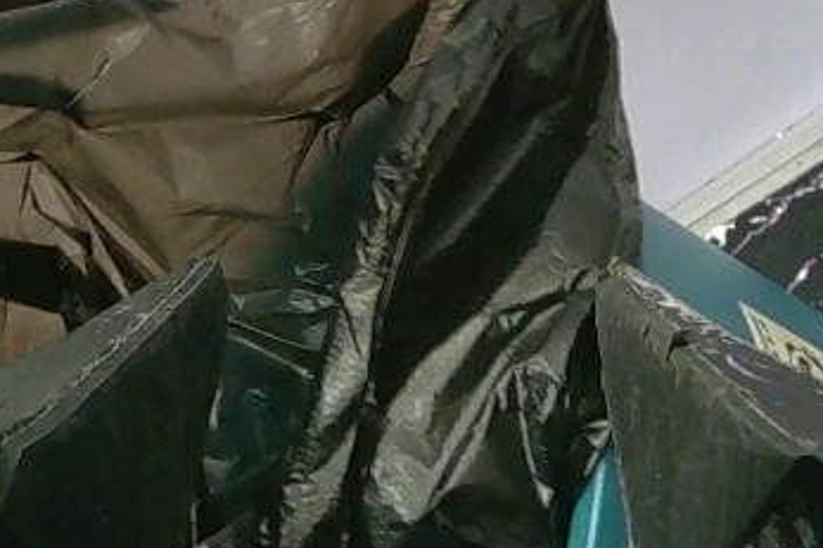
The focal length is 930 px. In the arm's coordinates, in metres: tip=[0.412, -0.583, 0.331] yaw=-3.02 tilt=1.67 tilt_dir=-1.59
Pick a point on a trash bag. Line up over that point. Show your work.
Trash bag: pixel (364, 115)
Spot straight below the gripper: (406, 290)
Gap right in the picture ≈ 0.001 m
Gap up in the picture ≈ 0.039 m
Picture right, in the arm's axes = (cos(yaw), sin(yaw)) = (cos(-3.02), sin(-3.02)) = (-0.993, -0.121)
Picture up, in the arm's axes = (-sin(yaw), cos(yaw)) = (0.121, -0.993)
Move = gap right × picture right + gap up × picture up = 0.001 × (-0.993, -0.121) + 0.039 × (0.121, -0.993) = (0.004, -0.039) m
Goal = tip + move = (0.412, -0.583) + (0.004, -0.039) = (0.416, -0.622) m
Length of the move = √(0.004² + (-0.039)²) = 0.039 m
Already lined up (within 0.02 m)? 0.039 ≥ 0.02, so no
